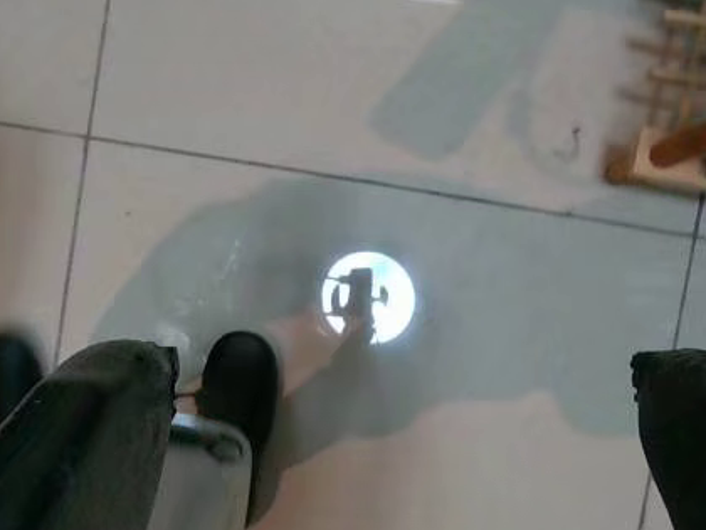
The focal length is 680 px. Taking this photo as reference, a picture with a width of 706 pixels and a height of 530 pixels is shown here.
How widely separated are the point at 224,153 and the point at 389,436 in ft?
1.035

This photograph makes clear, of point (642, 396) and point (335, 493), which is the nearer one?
point (642, 396)

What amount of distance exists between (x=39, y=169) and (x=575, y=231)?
1.718ft

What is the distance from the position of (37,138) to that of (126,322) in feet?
0.627

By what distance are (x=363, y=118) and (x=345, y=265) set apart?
5.57 inches

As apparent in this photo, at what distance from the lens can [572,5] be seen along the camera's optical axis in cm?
66.1

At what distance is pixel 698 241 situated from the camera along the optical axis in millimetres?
674

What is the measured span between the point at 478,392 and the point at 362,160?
25.3 cm

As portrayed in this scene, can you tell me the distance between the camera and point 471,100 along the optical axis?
657 millimetres

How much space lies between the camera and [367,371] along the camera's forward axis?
2.184 ft

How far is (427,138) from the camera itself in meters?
0.654

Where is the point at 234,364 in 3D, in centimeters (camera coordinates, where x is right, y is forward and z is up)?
(-11.1, 63.0, -9.3)

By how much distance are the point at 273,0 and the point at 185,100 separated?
4.92 inches

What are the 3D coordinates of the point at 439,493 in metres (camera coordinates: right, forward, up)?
(0.085, 0.658, -0.226)

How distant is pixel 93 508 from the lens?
0.227 feet

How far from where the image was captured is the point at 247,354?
2.091 ft

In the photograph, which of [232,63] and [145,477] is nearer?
[145,477]

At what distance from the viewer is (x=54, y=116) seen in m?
0.638

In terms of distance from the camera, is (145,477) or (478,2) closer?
(145,477)

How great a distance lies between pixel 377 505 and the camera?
659 mm

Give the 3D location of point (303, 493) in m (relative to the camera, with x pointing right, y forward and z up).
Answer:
(-0.049, 0.659, -0.226)
